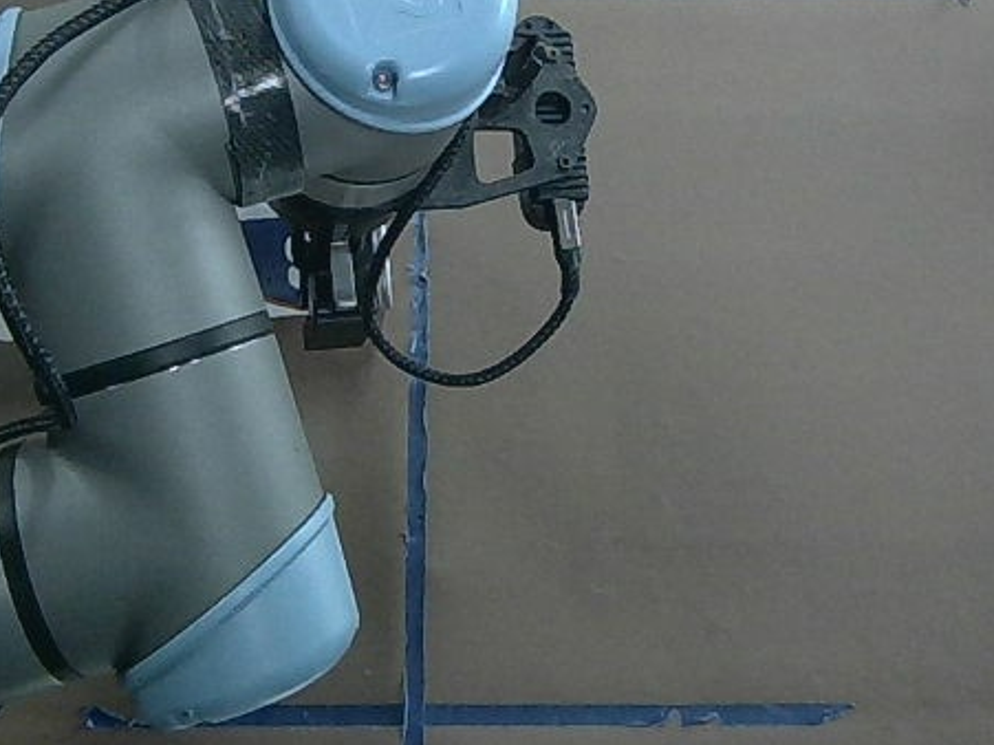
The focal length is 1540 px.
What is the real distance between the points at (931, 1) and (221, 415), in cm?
58.6
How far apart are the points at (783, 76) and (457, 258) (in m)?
0.216
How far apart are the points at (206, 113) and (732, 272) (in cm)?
44.3
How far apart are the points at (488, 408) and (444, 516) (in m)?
0.061
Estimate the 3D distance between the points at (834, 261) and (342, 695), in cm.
34.4
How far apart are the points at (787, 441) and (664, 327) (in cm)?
8.7
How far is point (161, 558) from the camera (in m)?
0.446
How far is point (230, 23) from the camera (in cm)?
46.4
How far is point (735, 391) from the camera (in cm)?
81.5
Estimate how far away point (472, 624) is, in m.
0.771
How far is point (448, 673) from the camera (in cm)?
76.4
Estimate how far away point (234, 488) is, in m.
0.450
